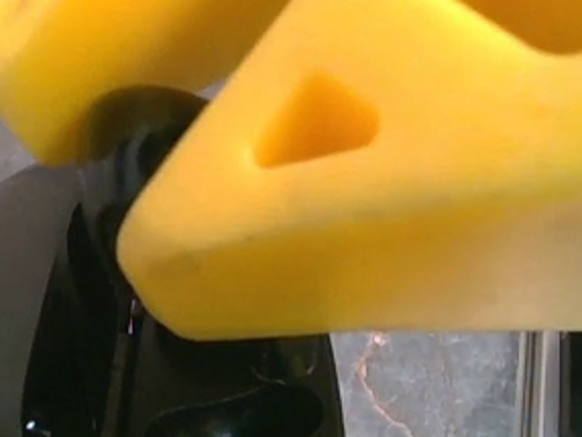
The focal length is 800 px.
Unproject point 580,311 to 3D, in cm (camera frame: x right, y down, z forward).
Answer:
(2.0, 0.6, 5.7)

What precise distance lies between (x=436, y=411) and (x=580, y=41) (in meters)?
0.370

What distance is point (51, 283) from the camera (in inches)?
2.36

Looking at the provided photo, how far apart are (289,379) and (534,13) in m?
0.038

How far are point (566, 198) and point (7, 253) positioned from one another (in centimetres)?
4.2

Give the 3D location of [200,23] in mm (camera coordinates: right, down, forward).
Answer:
(-7, -15, 61)

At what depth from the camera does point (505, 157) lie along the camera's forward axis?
0.127 ft

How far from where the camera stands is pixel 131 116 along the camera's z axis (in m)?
0.054

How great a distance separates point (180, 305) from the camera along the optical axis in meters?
0.052

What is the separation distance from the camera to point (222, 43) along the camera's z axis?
0.066 metres

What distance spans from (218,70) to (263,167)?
26 millimetres

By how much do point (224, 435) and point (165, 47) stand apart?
0.105ft

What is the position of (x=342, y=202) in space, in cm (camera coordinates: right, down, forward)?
(0.3, -0.1, 4.1)

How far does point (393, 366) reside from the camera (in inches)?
16.34

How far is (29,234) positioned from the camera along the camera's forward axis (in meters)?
0.064

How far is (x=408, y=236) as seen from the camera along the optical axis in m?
0.043

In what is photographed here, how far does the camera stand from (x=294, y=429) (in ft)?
0.229
